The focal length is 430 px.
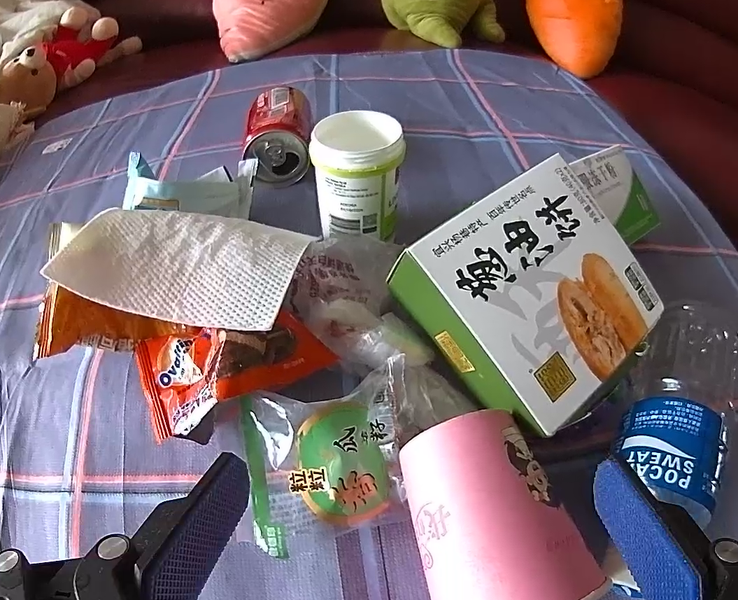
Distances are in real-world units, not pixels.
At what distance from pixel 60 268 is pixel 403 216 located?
0.23 metres

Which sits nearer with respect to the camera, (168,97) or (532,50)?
(168,97)

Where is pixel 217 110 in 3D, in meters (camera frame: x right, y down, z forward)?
(-0.180, -0.222, 0.449)

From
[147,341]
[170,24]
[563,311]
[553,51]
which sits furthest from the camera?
[170,24]

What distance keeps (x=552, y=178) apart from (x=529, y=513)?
146 millimetres

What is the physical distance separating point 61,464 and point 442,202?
324 mm

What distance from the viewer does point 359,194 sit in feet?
0.79

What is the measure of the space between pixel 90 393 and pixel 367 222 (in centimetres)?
20.4

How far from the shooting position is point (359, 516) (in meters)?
0.16

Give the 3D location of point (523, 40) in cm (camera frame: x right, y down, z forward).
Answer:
(33.1, -60.6, 81.5)

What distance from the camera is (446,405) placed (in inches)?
7.62

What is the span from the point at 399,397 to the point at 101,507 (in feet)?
0.58

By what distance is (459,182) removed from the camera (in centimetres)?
34.6

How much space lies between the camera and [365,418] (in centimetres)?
17.5

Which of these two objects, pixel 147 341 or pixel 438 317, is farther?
pixel 147 341

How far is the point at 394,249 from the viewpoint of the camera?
263 mm

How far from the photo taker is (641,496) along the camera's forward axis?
74 mm

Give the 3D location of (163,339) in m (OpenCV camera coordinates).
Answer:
(-0.108, 0.018, 0.206)

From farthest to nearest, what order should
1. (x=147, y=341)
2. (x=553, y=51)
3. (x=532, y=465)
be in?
(x=553, y=51), (x=147, y=341), (x=532, y=465)

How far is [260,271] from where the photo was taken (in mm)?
202

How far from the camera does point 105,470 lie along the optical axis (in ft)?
0.64

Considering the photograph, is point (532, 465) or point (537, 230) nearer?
point (532, 465)

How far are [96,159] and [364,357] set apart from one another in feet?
1.38
